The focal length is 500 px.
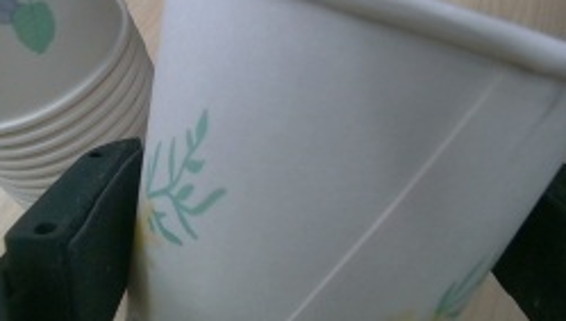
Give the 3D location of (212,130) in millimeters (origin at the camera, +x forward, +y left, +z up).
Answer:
(61, 9, 4)

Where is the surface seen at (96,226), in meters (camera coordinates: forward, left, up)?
(0.072, 0.028, -0.010)

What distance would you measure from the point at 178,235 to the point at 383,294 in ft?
0.093

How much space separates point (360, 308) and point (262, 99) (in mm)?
29

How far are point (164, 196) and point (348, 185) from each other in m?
0.027

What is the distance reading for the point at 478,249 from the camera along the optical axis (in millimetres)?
64

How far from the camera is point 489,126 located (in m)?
0.054

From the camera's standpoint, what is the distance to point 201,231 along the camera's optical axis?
0.216ft

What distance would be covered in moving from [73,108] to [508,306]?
17.1cm

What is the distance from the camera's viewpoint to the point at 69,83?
0.141 meters

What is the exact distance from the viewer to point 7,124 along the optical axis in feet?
0.459

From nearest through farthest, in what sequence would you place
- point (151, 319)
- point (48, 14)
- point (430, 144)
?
point (430, 144), point (151, 319), point (48, 14)

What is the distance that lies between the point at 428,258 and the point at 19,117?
0.125 m

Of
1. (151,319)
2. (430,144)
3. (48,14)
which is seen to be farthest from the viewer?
(48,14)

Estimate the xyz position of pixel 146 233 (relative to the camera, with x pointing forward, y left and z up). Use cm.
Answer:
(7.5, 2.1, -1.1)

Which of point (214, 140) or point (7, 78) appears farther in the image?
point (7, 78)

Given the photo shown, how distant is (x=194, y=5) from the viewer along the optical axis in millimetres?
59

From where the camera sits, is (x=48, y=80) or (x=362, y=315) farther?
(x=48, y=80)

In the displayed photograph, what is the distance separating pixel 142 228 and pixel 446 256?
0.147ft

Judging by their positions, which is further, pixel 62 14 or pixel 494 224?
pixel 62 14

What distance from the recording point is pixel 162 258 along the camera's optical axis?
7.2 centimetres

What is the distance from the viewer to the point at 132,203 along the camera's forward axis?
0.085 m

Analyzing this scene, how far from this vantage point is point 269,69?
0.055 metres
